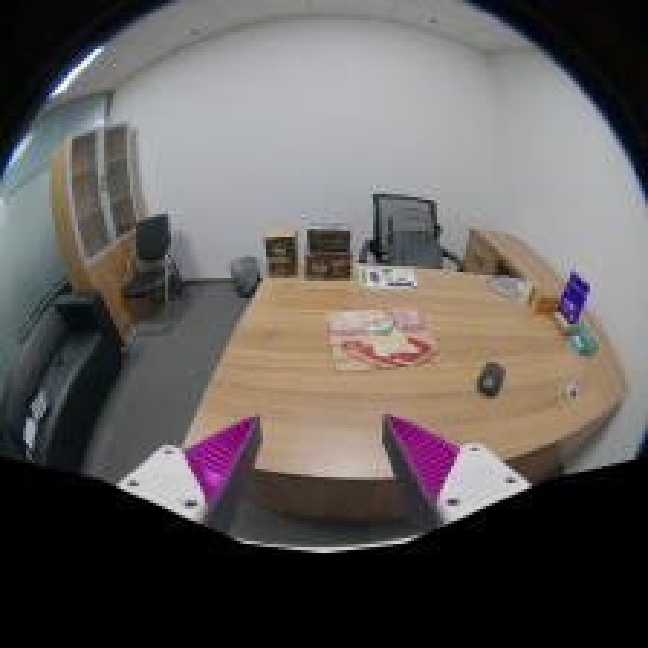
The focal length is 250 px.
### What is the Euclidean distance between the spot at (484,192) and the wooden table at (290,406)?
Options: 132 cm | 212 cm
212 cm

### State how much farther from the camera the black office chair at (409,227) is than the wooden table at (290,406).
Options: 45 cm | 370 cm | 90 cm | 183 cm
90 cm

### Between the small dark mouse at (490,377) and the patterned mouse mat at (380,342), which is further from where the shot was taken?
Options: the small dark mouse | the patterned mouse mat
the patterned mouse mat

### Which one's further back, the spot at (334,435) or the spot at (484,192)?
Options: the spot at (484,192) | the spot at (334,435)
the spot at (484,192)

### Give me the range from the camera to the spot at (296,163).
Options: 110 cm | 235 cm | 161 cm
161 cm

